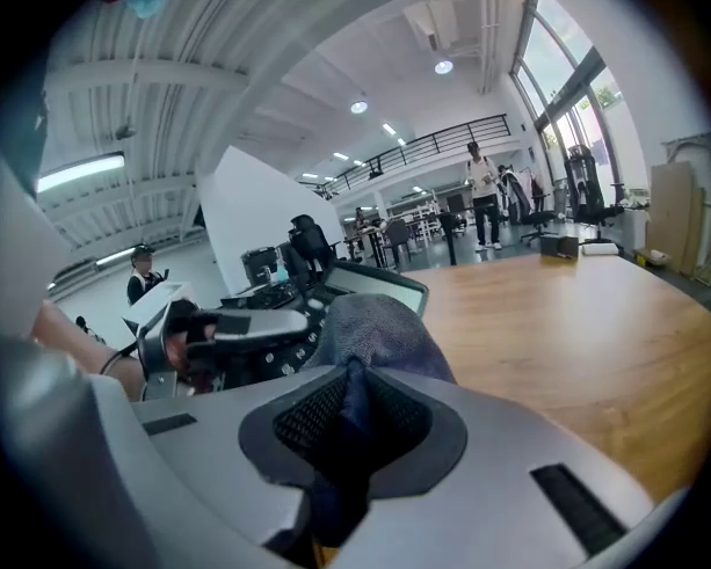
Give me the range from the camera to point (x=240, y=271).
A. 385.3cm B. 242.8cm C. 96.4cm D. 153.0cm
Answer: B
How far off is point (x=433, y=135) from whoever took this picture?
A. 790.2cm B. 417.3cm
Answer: B
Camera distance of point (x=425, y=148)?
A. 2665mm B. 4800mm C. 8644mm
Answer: B
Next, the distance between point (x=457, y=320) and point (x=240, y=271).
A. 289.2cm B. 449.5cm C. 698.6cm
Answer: A
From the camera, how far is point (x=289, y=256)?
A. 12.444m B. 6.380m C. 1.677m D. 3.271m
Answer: D
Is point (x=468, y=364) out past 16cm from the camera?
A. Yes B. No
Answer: A
